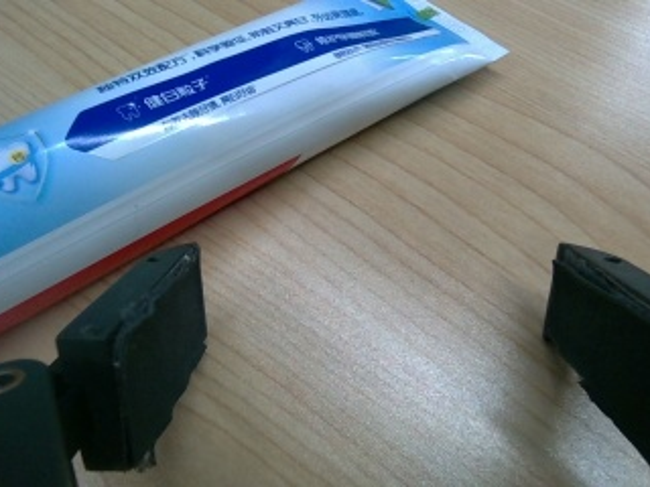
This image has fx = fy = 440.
Q1. How much deeper does the point at (636, 141) sit in the image than the point at (352, 433), in centimeters?
A1. about 3.4 centimetres

Q2. Estimate the camera's range to the point at (354, 39). In centimeters, please.
A2. about 12.4 centimetres

Q3. Check if the point at (279, 307) is closer to camera than the point at (5, 100). Yes or no?
A3. yes

Q4. what depth is the point at (474, 31) at
In centimeters, please.
A4. about 14.1 centimetres

